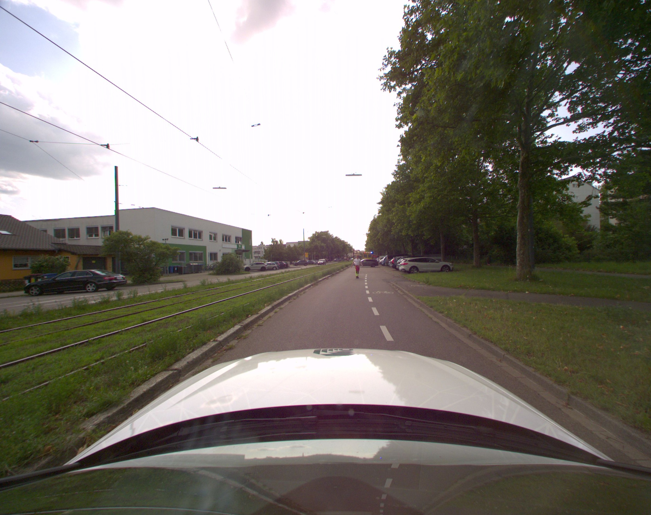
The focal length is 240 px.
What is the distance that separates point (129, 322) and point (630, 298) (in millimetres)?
13998

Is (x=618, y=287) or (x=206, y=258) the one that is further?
(x=206, y=258)

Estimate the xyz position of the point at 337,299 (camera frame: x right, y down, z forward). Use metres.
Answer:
(0.28, 1.56, 8.84)

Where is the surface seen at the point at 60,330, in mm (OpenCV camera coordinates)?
(-6300, 1716, 5696)

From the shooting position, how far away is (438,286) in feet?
37.0

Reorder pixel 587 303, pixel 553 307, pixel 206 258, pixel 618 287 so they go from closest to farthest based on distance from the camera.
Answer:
pixel 553 307 < pixel 587 303 < pixel 618 287 < pixel 206 258

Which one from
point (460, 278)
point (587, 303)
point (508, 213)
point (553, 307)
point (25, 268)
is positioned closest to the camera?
point (553, 307)

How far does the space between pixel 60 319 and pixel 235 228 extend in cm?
4990

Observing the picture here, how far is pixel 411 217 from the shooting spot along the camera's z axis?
20155 millimetres

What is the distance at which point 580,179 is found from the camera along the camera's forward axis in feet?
40.5

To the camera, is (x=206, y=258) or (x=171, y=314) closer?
(x=171, y=314)

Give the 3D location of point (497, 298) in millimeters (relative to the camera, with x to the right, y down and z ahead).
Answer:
(4937, 1238, 7165)

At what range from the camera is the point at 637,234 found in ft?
58.3

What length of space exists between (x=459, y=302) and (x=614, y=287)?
6.86m

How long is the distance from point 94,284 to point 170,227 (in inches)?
944

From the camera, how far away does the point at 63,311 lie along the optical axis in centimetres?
782

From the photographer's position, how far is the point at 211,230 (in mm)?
46304

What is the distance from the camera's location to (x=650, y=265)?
1458 centimetres

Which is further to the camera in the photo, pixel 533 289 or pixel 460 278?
pixel 460 278

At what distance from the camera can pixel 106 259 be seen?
27.6 metres

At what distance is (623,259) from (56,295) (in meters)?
39.1

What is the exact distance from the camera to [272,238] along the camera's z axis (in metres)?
71.6

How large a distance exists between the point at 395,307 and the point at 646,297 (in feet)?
22.8
